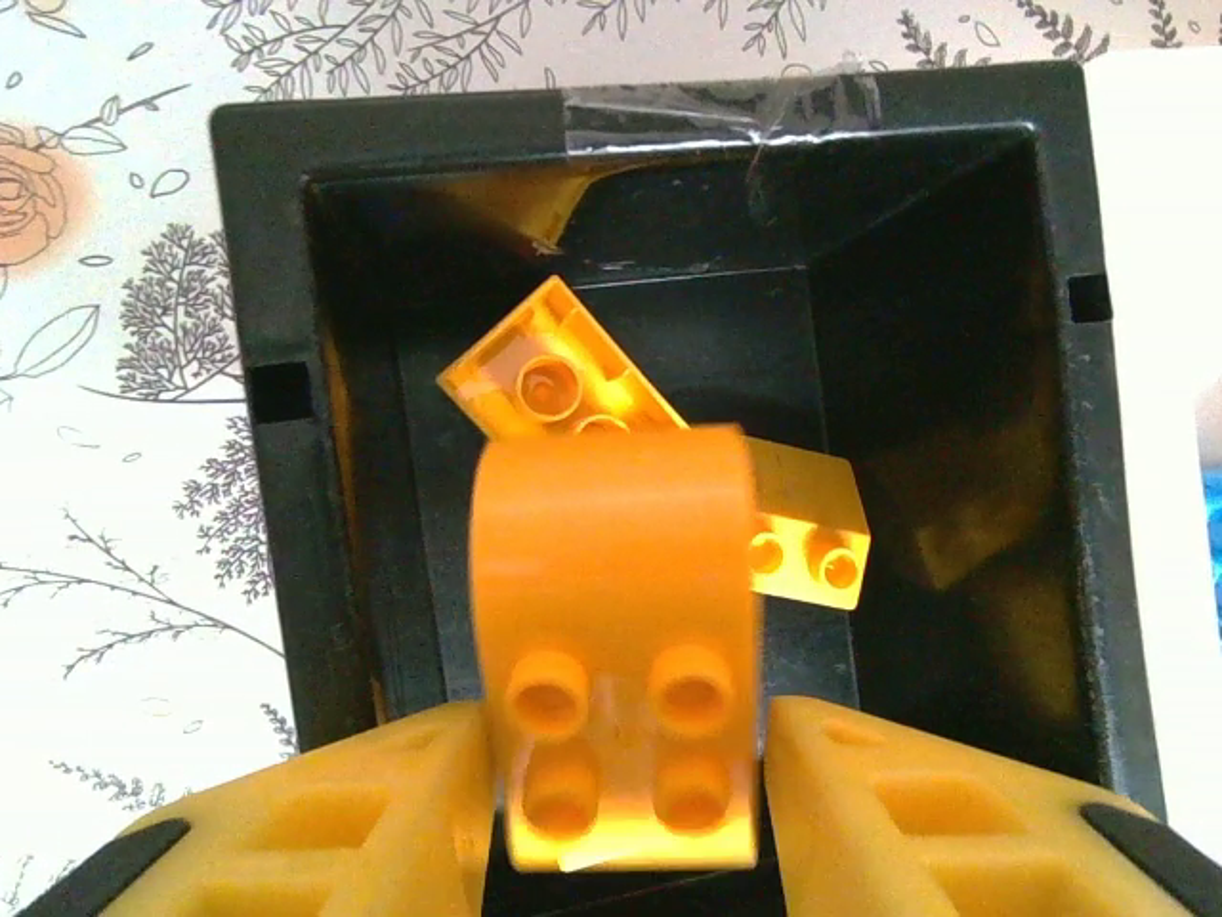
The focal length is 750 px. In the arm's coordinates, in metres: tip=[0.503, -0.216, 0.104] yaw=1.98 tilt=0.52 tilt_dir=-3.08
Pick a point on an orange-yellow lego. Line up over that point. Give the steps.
Orange-yellow lego: pixel (611, 631)
Where the gripper would land: (631, 732)
Error right in the image ≈ -0.004 m
Error up in the image ≈ 0.015 m
Image right, in the arm's axes = (cos(yaw), sin(yaw)) = (cos(1.98), sin(1.98)) = (-0.398, 0.917)
Image up, in the arm's axes = (-sin(yaw), cos(yaw)) = (-0.917, -0.398)
Move = error right × image right + error up × image up = -0.004 × (-0.398, 0.917) + 0.015 × (-0.917, -0.398) = (-0.012, -0.010) m
New position = tip + move = (0.503, -0.216) + (-0.012, -0.010) = (0.491, -0.226) m
Distance to move = √((-0.012)² + (-0.010)²) = 0.016 m
Already lined up (within 0.02 m)? 0.016 < 0.02, so yes
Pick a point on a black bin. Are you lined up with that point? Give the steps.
Black bin: pixel (268, 287)
Where the gripper would land: (631, 732)
Error right in the image ≈ -0.042 m
Error up in the image ≈ 0.055 m
Image right, in the arm's axes = (cos(yaw), sin(yaw)) = (cos(1.98), sin(1.98)) = (-0.398, 0.917)
Image up, in the arm's axes = (-sin(yaw), cos(yaw)) = (-0.917, -0.398)
Move = error right × image right + error up × image up = -0.042 × (-0.398, 0.917) + 0.055 × (-0.917, -0.398) = (-0.034, -0.060) m
New position = tip + move = (0.503, -0.216) + (-0.034, -0.060) = (0.469, -0.276) m
Distance to move = √((-0.034)² + (-0.060)²) = 0.069 m
Lined up (within 0.02 m)? 0.069 ≥ 0.02, so no
